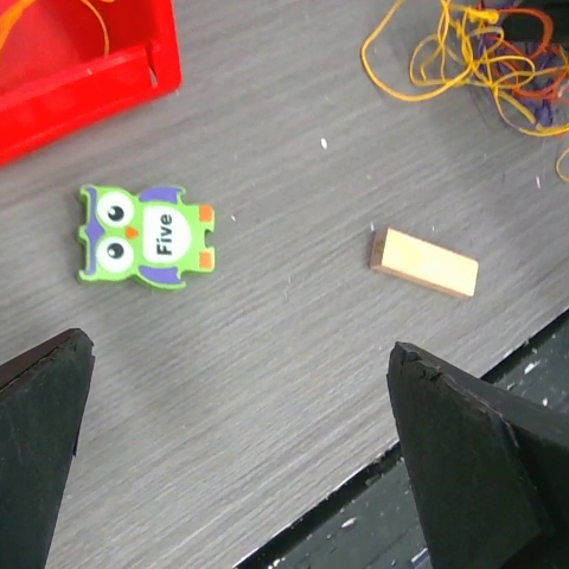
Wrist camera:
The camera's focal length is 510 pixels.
So how far away from us is the wooden block in this picture? Use a full sentence.
=> The z-distance from the camera to the wooden block is 12.8 inches.
how far away is the red bin from the camera in this shot
Use a full sentence.
=> From the viewpoint of this photo, the red bin is 10.6 inches away.
Check whether the width of the wooden block is under 2.2 inches. True or false?
=> True
How far would I have to move to get from the wooden block at 407,257 to the red bin at 51,56 in a straight line? Use a full sentence.
=> The wooden block at 407,257 and the red bin at 51,56 sit about 9.3 inches from each other.
